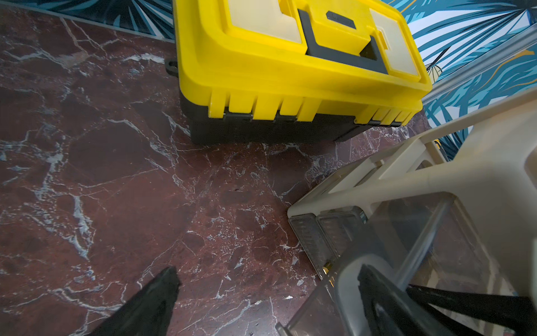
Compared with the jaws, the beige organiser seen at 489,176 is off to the right.
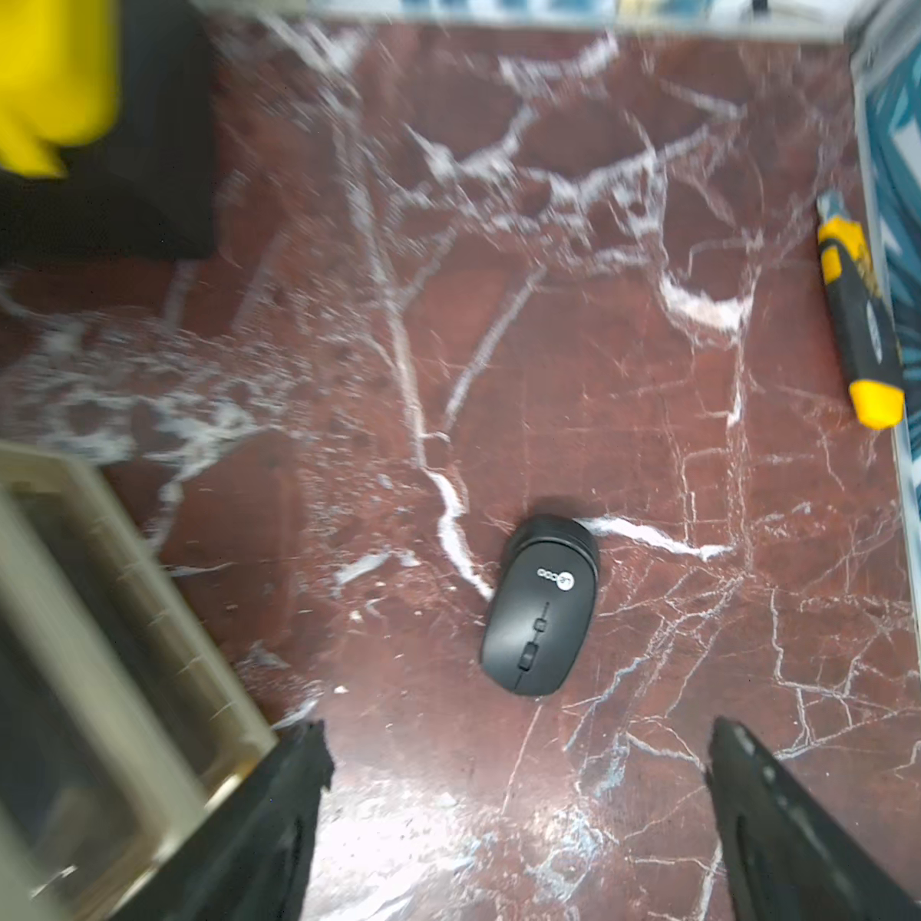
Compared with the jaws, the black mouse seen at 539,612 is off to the right.
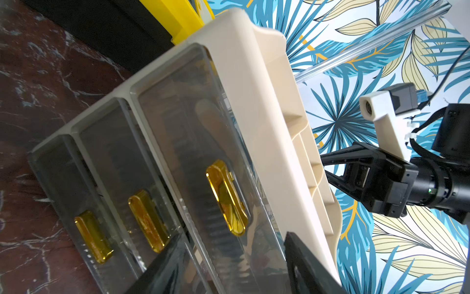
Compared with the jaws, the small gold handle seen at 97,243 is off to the left.
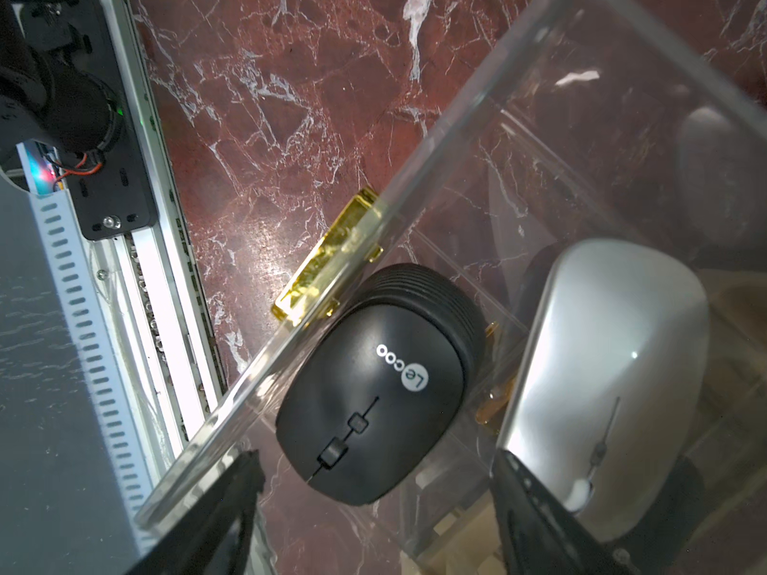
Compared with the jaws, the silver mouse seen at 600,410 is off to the right.
